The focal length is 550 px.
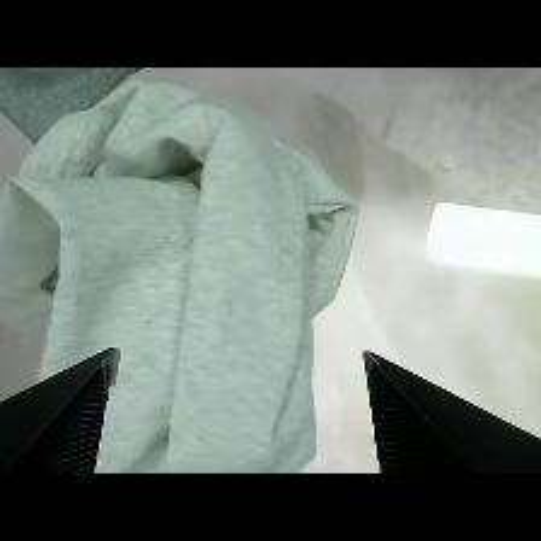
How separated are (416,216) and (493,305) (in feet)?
0.303

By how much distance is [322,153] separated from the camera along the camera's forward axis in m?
0.491

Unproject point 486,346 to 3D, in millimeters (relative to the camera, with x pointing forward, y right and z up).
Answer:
(399, 181, -34)

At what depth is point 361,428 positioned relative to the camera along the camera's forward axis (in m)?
0.413

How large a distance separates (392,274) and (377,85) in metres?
0.176

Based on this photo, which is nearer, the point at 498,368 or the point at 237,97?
the point at 498,368

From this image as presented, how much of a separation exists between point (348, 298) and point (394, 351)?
0.056m

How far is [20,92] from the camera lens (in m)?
0.637

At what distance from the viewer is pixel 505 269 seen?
1.343 feet

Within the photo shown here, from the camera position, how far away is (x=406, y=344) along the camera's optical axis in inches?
16.51

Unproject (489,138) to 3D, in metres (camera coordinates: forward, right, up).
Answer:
(0.440, 0.201, 0.128)

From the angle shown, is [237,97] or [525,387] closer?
[525,387]

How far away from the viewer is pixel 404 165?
0.460 metres

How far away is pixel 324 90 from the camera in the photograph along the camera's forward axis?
507mm

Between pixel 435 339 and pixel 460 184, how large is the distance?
12.7 centimetres

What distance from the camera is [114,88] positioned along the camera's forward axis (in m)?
0.596

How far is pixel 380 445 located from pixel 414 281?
0.930ft

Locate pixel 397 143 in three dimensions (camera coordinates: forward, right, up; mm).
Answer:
(467, 137, 132)

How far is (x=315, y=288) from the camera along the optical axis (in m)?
0.431

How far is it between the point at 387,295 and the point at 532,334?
103 mm
